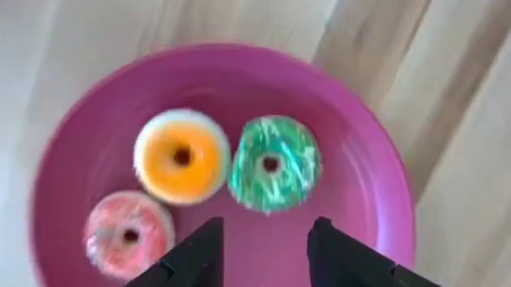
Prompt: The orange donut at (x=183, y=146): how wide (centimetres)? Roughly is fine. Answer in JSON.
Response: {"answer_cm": 5}

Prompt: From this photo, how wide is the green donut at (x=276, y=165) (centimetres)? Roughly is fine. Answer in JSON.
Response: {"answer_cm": 4}

